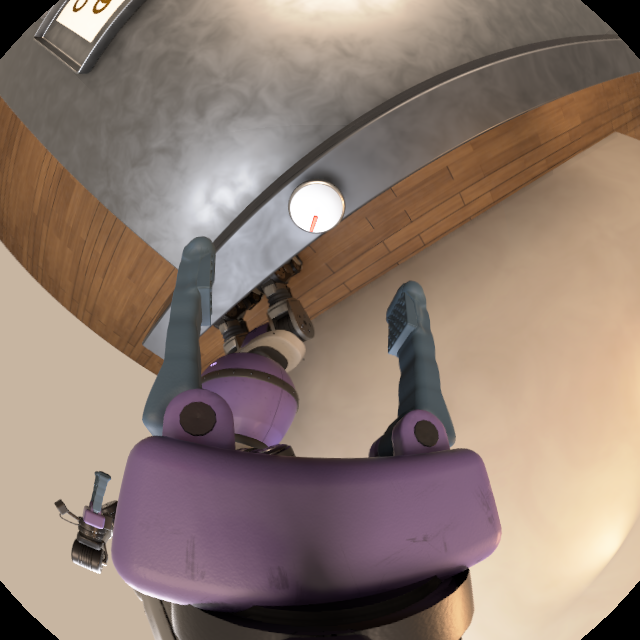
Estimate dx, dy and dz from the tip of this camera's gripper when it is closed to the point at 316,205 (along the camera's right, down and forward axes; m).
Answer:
(0.003, -0.094, 0.102)

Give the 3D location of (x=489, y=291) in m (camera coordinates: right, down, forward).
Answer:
(0.748, -0.126, 0.917)

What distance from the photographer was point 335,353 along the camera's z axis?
136.5cm

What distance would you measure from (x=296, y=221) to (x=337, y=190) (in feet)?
0.177

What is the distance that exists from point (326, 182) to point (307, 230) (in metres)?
0.056

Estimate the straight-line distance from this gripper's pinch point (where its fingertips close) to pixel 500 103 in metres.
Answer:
0.324

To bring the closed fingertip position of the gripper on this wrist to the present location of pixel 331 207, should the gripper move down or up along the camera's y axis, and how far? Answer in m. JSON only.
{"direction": "up", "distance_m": 0.092}

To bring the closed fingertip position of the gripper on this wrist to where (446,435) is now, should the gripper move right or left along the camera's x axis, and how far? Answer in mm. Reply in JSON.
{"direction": "right", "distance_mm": 46}

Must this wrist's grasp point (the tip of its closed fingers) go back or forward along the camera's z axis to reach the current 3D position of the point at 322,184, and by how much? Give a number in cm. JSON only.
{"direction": "forward", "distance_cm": 8.7}

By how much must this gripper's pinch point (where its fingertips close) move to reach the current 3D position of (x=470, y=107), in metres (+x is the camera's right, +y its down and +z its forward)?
(0.177, -0.218, 0.037)

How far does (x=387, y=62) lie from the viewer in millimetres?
263

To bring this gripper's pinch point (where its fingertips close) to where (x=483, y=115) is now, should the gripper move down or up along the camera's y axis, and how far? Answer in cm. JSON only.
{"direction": "up", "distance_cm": 21.6}

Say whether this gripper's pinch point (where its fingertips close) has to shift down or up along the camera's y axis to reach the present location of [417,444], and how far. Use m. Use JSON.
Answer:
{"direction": "down", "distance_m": 0.059}

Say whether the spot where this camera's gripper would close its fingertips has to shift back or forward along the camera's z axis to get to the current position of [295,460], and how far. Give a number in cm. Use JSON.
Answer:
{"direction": "back", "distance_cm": 9.1}

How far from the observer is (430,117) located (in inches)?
7.40

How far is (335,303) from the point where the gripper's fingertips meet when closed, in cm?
150.9

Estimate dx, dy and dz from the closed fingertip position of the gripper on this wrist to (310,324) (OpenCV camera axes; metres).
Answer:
(-0.035, 0.042, 0.937)

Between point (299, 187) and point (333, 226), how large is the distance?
0.183 ft

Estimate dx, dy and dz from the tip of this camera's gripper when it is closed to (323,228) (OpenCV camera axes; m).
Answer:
(0.010, -0.075, 0.119)

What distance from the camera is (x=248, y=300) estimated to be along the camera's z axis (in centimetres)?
138.7
